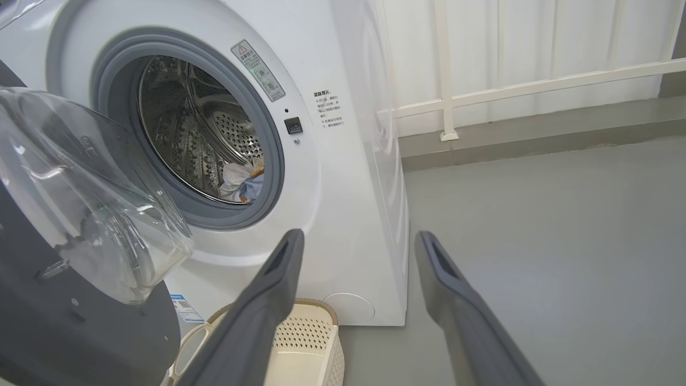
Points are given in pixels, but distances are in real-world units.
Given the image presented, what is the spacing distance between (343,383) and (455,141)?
0.963 meters

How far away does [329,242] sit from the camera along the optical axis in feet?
1.545

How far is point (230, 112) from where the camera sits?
73.0 centimetres

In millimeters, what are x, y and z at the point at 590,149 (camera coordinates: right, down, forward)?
(905, -158, 966)

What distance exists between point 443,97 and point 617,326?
86.9cm

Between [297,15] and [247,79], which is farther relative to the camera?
[247,79]

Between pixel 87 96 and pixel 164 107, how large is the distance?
0.572 feet

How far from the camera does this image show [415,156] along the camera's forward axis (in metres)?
1.122

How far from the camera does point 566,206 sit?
75.7 cm

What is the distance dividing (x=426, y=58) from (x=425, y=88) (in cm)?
11.0

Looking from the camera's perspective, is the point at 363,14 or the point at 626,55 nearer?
the point at 363,14

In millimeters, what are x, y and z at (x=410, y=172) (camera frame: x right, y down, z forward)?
(290, -87, 1181)

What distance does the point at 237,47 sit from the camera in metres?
0.359

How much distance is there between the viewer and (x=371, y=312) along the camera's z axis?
0.534 m

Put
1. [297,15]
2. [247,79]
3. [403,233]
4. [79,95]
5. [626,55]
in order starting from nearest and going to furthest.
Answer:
[297,15] < [247,79] < [79,95] < [403,233] < [626,55]

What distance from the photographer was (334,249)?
0.476 metres

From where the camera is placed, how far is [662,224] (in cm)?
60.8

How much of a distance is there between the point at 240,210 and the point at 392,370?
41.8cm

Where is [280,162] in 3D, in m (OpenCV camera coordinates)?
(-0.096, -0.047, 0.441)

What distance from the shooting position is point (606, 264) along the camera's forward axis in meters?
0.567

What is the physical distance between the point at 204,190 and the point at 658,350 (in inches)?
34.41

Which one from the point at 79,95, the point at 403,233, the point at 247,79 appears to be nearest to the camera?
the point at 247,79

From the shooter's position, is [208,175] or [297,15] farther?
[208,175]
